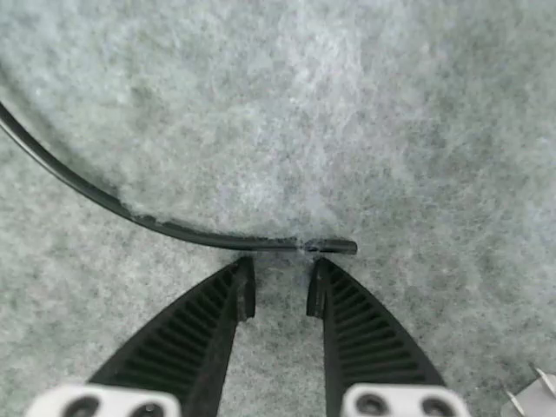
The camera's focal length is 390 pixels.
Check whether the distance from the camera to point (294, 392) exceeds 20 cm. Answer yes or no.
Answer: no
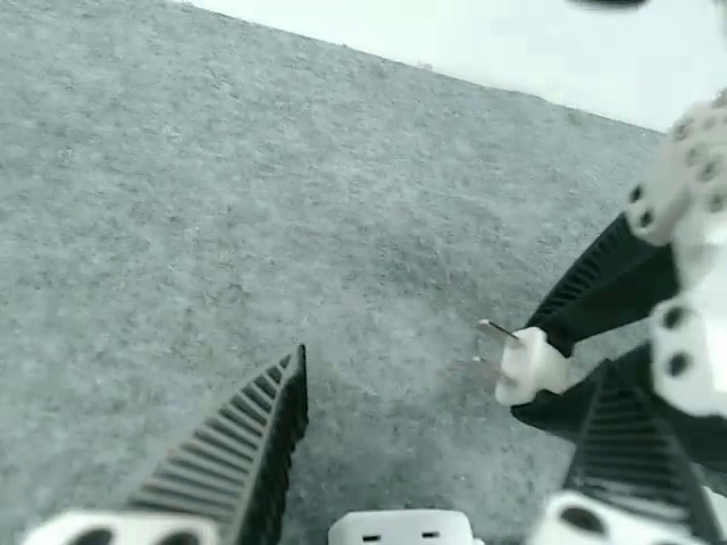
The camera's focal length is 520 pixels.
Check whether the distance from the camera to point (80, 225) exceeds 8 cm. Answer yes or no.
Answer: yes
